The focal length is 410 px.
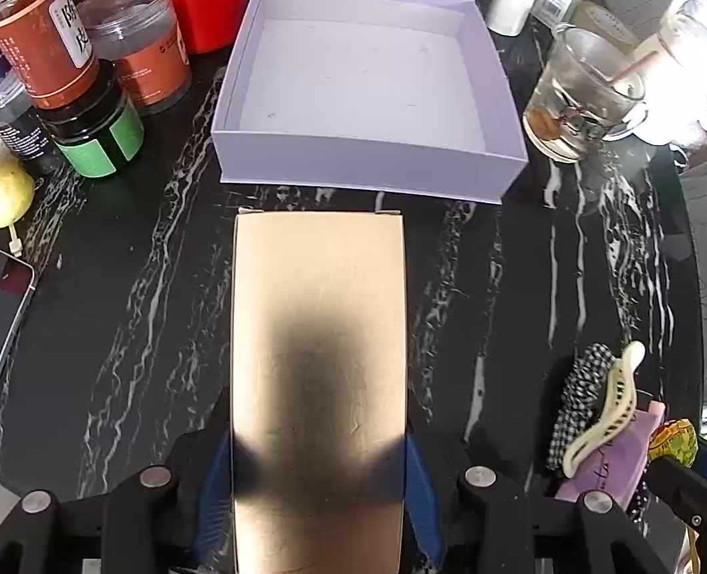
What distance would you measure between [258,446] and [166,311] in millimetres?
196

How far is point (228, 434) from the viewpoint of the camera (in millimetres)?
94

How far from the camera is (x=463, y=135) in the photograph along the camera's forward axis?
13.20 inches

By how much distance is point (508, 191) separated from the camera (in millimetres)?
324

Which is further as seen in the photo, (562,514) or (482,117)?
(482,117)

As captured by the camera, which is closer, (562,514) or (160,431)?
(562,514)

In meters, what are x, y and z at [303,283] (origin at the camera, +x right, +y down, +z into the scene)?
(-0.013, -0.001, 0.104)

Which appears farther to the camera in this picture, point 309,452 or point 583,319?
point 583,319

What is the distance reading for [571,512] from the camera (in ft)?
0.23

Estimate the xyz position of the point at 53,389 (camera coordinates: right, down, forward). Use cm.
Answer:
(-21.2, 7.4, 22.9)

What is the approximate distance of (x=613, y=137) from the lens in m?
0.33

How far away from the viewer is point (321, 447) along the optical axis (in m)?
0.10

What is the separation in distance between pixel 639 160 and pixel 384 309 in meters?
0.44

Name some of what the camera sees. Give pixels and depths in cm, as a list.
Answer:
- black marble table [127, 308]: 25.7 cm
- open lilac box [361, 87]: 34.0 cm
- gold carton [319, 395]: 9.9 cm

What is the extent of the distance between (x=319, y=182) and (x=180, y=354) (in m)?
0.16

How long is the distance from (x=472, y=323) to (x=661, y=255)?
24.1 cm

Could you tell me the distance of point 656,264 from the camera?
32.4 centimetres

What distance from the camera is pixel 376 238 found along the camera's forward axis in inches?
4.28
